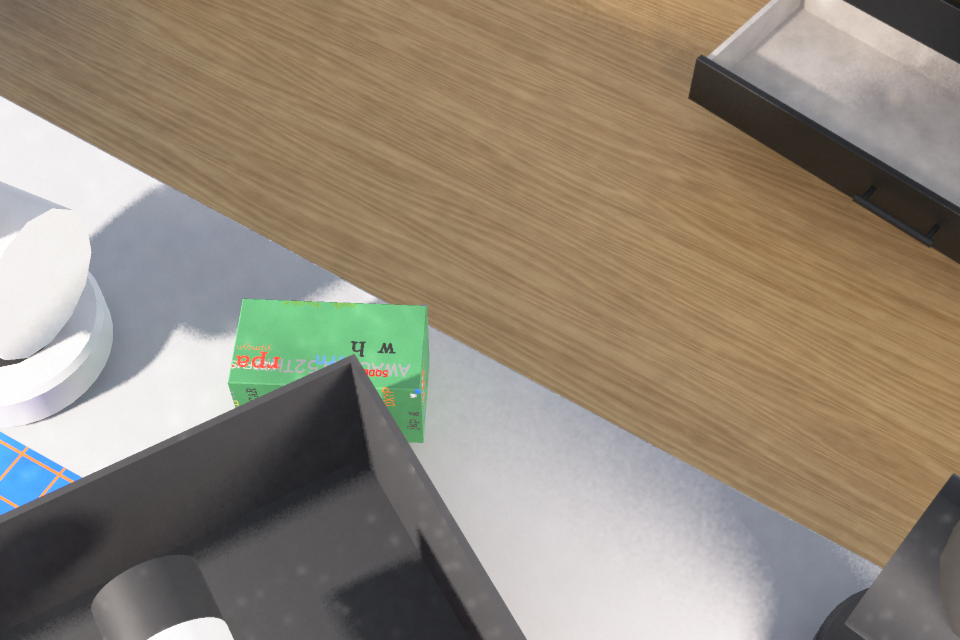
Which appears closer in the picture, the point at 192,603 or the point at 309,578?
the point at 192,603

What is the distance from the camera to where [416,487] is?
2.332 feet

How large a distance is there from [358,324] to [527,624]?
217 mm

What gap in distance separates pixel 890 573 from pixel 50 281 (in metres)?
0.52

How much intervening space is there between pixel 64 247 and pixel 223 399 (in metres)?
0.15

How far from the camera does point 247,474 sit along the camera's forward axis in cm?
76.8

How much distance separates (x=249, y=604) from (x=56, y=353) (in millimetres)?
217

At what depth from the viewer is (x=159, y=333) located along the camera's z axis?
2.908 feet

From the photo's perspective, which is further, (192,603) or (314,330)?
(314,330)

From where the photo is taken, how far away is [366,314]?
2.668ft

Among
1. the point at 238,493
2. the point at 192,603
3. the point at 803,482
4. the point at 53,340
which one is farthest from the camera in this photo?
the point at 803,482

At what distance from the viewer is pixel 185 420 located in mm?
847

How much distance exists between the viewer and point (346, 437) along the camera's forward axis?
2.615ft

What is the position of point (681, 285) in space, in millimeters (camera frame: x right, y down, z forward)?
(278, -48, 1727)

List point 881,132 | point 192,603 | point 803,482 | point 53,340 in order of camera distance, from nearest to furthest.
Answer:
point 192,603, point 53,340, point 803,482, point 881,132

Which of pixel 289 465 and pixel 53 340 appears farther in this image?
pixel 53 340

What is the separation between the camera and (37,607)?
75.9 cm

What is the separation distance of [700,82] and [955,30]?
1.118ft

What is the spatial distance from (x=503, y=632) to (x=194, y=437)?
0.20 meters

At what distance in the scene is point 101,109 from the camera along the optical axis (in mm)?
1902

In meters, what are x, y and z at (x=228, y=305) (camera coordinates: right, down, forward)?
(-0.181, -0.010, 0.900)

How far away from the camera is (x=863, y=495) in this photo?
155.0 cm

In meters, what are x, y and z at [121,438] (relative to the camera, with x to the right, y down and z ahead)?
(-0.240, 0.079, 0.839)
